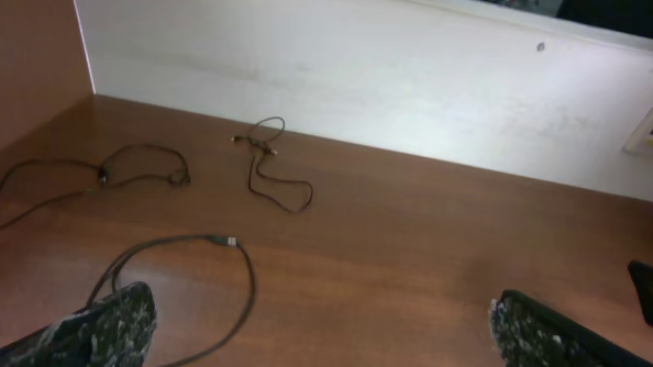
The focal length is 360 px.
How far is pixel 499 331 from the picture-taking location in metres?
0.096

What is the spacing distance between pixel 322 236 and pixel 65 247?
1.282 ft

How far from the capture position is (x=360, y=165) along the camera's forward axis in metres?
0.867

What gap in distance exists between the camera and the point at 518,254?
0.706 metres

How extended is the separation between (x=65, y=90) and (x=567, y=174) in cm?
129.6

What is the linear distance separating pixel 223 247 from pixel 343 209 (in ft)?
0.818

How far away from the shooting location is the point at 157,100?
91.7 centimetres

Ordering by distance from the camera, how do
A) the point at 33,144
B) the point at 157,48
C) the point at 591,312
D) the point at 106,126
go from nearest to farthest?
1. the point at 591,312
2. the point at 33,144
3. the point at 106,126
4. the point at 157,48

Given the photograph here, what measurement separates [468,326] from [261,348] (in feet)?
1.025

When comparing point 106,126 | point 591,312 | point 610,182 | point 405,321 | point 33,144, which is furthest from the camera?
point 610,182

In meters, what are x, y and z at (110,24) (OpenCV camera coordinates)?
(-0.497, -0.365, 0.816)

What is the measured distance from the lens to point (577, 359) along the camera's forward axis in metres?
0.067

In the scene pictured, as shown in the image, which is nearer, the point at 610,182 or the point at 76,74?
the point at 76,74

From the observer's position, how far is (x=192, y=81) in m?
0.884

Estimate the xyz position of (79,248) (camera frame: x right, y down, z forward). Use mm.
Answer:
(-359, 95, 523)

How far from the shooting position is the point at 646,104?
33.85 inches

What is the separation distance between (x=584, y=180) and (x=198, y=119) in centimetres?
106.8

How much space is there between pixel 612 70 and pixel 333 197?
72.8 cm

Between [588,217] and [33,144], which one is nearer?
[33,144]

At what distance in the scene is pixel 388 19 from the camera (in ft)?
2.565

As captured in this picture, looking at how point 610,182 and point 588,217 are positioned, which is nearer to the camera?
point 588,217

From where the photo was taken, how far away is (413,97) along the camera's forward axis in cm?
88.0

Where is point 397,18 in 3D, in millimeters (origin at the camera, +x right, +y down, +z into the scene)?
(157, -366, 780)
